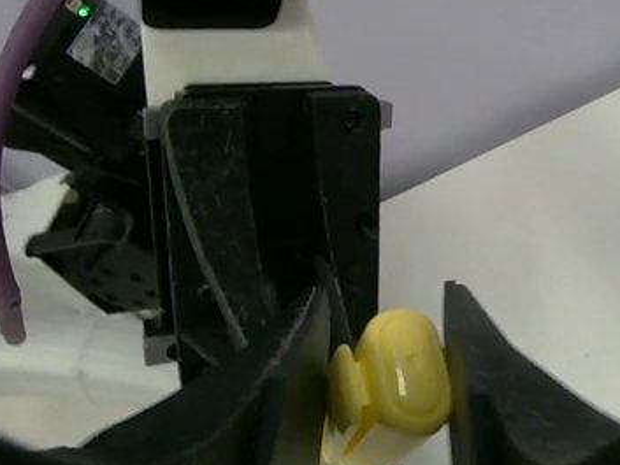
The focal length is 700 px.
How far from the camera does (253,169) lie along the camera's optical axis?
20.8 centimetres

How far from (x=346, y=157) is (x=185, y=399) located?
12.9cm

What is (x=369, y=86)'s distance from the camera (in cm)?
67.0

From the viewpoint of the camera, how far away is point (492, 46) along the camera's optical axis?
63.3cm

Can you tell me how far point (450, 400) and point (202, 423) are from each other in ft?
0.15

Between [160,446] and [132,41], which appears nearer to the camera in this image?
[160,446]

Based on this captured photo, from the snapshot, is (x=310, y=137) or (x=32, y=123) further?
(x=32, y=123)

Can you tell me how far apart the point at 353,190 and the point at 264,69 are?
0.156ft

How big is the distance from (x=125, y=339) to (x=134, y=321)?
0.01m

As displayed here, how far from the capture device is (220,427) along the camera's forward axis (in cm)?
7.9

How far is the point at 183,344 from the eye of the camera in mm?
223

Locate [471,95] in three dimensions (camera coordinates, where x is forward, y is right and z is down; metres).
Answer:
(0.673, 0.161, -0.136)

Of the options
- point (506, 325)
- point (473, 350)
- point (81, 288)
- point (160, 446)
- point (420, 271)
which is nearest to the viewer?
point (160, 446)

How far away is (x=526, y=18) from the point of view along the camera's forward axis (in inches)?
24.05

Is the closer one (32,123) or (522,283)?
(32,123)

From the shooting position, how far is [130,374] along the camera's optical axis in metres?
0.48

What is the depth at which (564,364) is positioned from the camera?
0.50 metres

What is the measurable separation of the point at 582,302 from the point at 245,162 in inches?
15.80

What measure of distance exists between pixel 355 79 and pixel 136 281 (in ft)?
1.22

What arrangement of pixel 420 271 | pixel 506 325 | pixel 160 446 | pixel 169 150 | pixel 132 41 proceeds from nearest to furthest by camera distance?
pixel 160 446, pixel 169 150, pixel 132 41, pixel 506 325, pixel 420 271

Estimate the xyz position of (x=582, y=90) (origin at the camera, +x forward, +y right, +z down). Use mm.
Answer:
(666, 274, -144)

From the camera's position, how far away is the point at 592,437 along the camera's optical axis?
0.225ft

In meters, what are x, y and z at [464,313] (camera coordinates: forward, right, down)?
(0.121, 0.027, 0.014)
